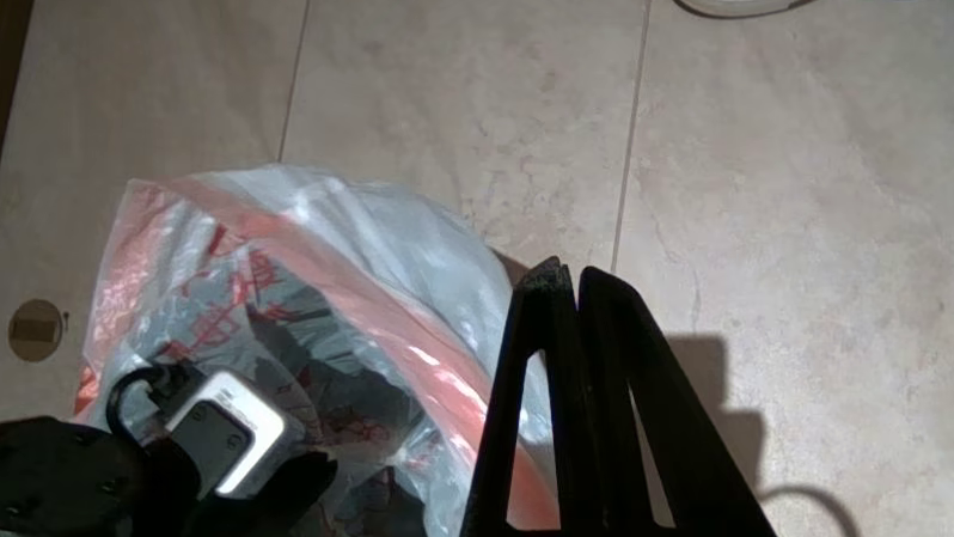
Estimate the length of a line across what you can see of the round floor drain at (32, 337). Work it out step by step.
Physical size ≈ 5.9 cm
Opposite edges: (23, 359), (47, 302)
Size in pixels = √((47 − 23)² + (359 − 302)²) = 62 px
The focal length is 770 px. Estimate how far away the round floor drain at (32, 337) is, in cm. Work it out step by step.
Depth = focal length × physical size ÷ size in pixels = 770 × 5.9 ÷ 62 = 73.3 cm
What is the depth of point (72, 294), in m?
0.717
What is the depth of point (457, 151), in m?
0.638
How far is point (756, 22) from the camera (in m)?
0.589
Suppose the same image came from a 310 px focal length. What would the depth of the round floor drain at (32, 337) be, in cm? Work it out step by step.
Depth = focal length × physical size ÷ size in pixels = 310 × 5.9 ÷ 62 = 29.5 cm
